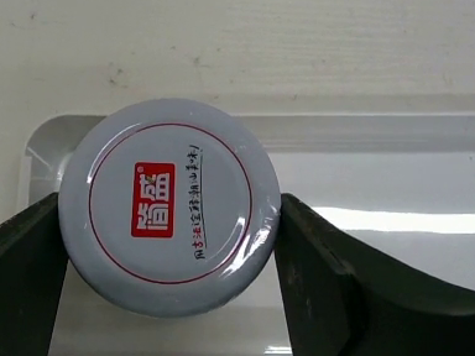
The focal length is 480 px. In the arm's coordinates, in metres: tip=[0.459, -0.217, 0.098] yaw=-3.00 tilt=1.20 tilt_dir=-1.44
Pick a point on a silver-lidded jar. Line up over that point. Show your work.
Silver-lidded jar: at (168, 204)
Where the gripper would land: (170, 205)
Error right in the picture ≈ -0.001 m
Error up in the picture ≈ -0.004 m
Picture right, in the arm's axes = (cos(yaw), sin(yaw)) = (cos(-3.00), sin(-3.00)) = (-0.990, -0.141)
Picture up, in the arm's axes = (-sin(yaw), cos(yaw)) = (0.141, -0.990)
Move = error right × picture right + error up × picture up = -0.001 × (-0.990, -0.141) + (-0.004) × (0.141, -0.990) = (0.000, 0.004) m
New position = tip + move = (0.459, -0.217) + (0.000, 0.004) = (0.459, -0.213) m
Length of the move = √(0.000² + 0.004²) = 0.004 m
Lined up already (within 0.02 m)? 0.004 < 0.02, so yes
